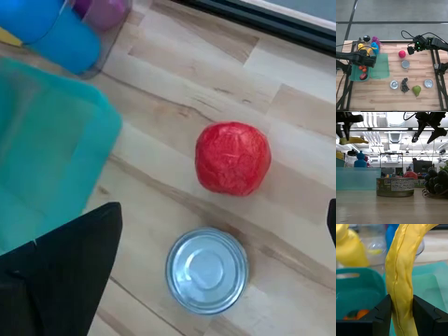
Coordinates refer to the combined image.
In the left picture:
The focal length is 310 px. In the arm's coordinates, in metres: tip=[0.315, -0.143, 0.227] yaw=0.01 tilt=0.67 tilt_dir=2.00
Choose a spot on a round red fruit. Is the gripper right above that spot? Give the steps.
Round red fruit: pixel (232, 158)
Going straight down, the gripper lands at: (280, 236)
Error right in the picture ≈ -0.033 m
Error up in the picture ≈ 0.068 m
Picture right, in the arm's axes = (cos(yaw), sin(yaw)) = (cos(0.01), sin(0.01)) = (1.000, 0.010)
Picture up, in the arm's axes = (-sin(yaw), cos(yaw)) = (-0.010, 1.000)
Move = error right * picture right + error up * picture up = -0.033 * (1.000, 0.010) + 0.068 * (-0.010, 1.000) = (-0.034, 0.068) m
Goal = tip + move = (0.315, -0.143) + (-0.034, 0.068) = (0.281, -0.075) m
Length of the move = sqrt((-0.034)^2 + 0.068^2) = 0.076 m
Lined up (within 0.02 m)? 0.076 >= 0.02, so no
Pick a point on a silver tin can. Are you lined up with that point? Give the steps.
Silver tin can: pixel (205, 271)
Going straight down, the gripper lands at: (280, 236)
Error right in the picture ≈ -0.074 m
Error up in the picture ≈ -0.036 m
Picture right, in the arm's axes = (cos(yaw), sin(yaw)) = (cos(0.01), sin(0.01)) = (1.000, 0.010)
Picture up, in the arm's axes = (-sin(yaw), cos(yaw)) = (-0.010, 1.000)
Move = error right * picture right + error up * picture up = -0.074 * (1.000, 0.010) + (-0.036) * (-0.010, 1.000) = (-0.074, -0.037) m
Goal = tip + move = (0.315, -0.143) + (-0.074, -0.037) = (0.241, -0.180) m
Length of the move = sqrt((-0.074)^2 + (-0.037)^2) = 0.083 m
Lined up (within 0.02 m)? 0.083 >= 0.02, so no
